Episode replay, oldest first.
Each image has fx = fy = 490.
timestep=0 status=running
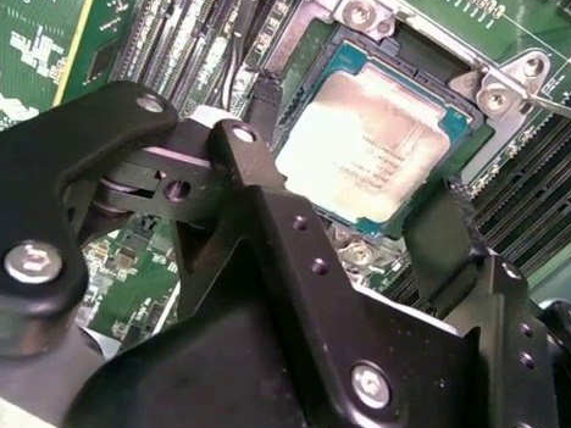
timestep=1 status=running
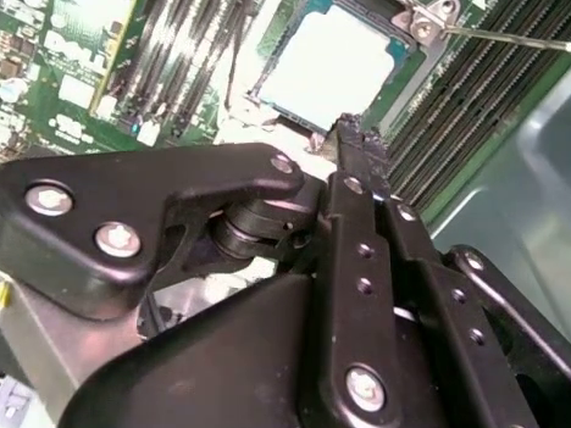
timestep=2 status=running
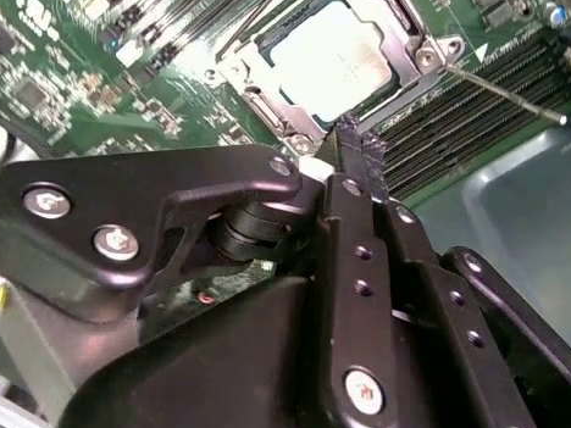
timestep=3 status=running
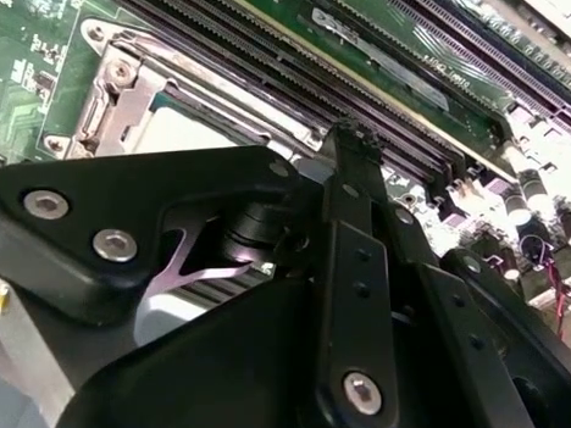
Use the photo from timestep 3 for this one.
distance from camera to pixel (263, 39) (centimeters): 15
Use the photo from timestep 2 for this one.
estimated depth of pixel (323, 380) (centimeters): 6
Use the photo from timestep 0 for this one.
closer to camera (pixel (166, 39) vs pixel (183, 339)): pixel (183, 339)
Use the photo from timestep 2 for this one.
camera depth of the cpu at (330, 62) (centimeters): 20
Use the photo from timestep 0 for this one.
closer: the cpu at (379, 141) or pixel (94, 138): pixel (94, 138)
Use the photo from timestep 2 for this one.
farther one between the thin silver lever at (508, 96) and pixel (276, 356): thin silver lever at (508, 96)
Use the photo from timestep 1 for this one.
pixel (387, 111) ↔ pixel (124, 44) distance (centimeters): 11
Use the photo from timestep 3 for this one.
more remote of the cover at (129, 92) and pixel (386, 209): cover at (129, 92)
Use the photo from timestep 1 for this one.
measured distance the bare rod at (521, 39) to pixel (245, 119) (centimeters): 12
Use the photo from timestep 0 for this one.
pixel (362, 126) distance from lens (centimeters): 14
